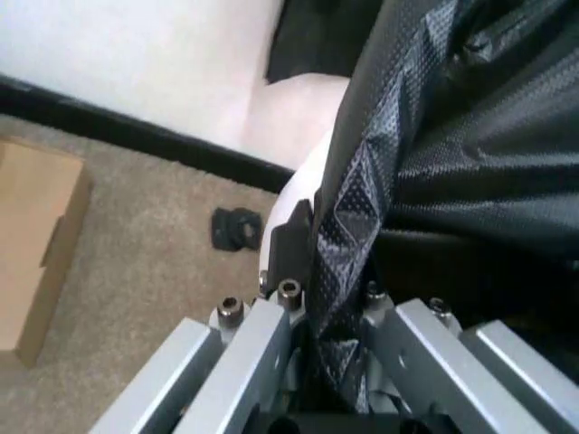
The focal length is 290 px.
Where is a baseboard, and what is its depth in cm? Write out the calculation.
Pixel: (31, 103)
Edges: (138, 150), (146, 123)
Size in pixels = sqrt((146 - 138)^2 + (150 - 123)^2) = 28 px
Actual size: about 4.2 cm
Distance from the camera = focal length * actual size / size in pixels = 290 * 4.2 / 28 = 43.5 cm
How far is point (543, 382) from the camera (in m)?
0.066
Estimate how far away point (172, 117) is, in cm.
44.0
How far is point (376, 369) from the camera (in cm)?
9.2
